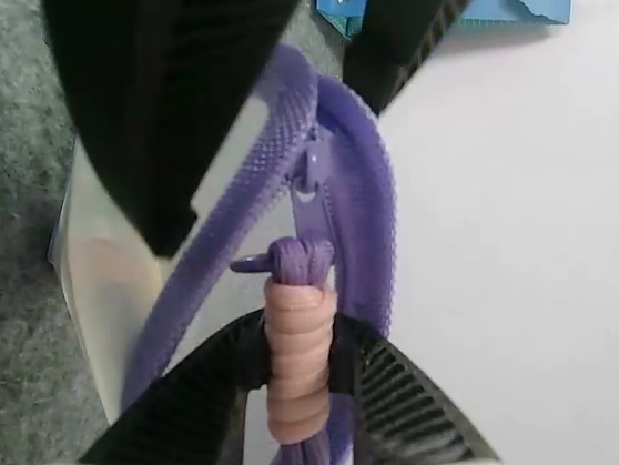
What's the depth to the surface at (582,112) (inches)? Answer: I'd say 16.4 inches.
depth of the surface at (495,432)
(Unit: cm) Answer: The depth is 40.4 centimeters.
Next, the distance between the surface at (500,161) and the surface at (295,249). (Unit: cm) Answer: 37.5 centimeters or so.
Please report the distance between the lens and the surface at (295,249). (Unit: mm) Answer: It's 108 millimeters away.
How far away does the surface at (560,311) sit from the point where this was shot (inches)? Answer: Close to 16.0 inches.
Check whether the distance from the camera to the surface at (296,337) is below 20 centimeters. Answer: Yes.
